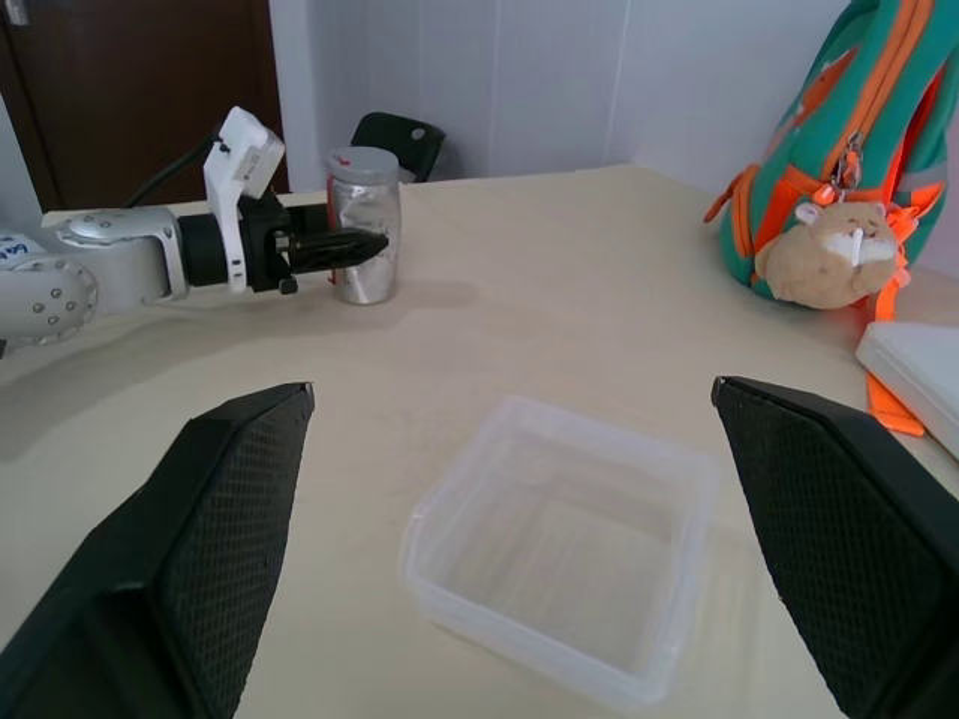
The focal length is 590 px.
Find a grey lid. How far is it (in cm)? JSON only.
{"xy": [361, 165], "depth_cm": 43.3}
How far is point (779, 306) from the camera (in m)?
0.522
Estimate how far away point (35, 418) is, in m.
0.326
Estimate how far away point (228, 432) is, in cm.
7.4
